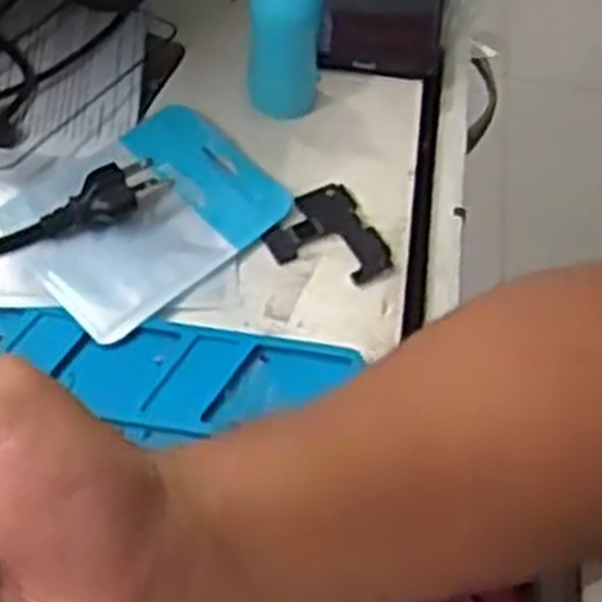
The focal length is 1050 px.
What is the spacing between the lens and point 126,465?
0.306 m

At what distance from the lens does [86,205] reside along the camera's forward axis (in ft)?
1.568

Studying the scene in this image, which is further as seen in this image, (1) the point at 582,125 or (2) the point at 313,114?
(1) the point at 582,125

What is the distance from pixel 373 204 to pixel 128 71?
0.148m

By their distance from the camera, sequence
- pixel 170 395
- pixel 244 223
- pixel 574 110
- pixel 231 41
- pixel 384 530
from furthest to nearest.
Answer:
pixel 574 110, pixel 231 41, pixel 244 223, pixel 170 395, pixel 384 530

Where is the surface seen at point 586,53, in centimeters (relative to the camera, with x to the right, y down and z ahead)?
(43.0, -37.8, 163.0)

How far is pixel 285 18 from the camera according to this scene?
0.485 m

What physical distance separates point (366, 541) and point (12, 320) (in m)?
0.195

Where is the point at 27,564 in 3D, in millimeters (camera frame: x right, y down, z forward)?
(-77, 74, 300)

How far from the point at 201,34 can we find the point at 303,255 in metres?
0.166

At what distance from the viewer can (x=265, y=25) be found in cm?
49.5

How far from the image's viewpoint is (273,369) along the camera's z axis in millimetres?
460

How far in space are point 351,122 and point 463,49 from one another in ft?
0.273

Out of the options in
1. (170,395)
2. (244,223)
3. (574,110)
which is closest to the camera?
(170,395)

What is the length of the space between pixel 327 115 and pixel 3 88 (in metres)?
0.172

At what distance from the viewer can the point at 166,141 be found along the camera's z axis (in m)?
0.519

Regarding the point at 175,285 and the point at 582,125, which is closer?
the point at 175,285

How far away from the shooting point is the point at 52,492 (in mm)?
293

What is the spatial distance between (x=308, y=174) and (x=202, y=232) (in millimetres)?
68

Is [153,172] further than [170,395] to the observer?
Yes

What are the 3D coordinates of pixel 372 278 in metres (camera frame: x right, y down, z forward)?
(0.032, -0.011, 0.491)

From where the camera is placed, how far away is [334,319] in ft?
1.574

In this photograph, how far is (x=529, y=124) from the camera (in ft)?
5.460
